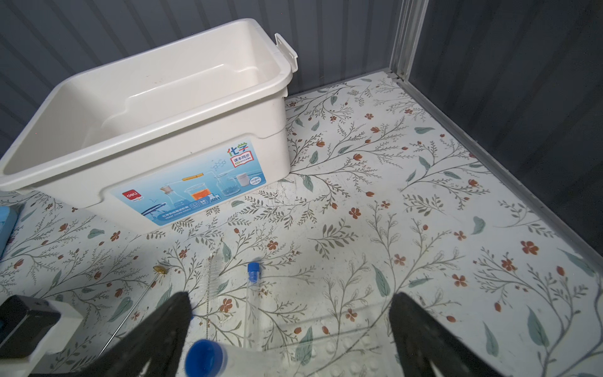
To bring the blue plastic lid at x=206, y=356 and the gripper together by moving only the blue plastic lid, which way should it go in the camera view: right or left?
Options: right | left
right

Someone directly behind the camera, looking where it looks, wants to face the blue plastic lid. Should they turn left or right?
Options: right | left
left

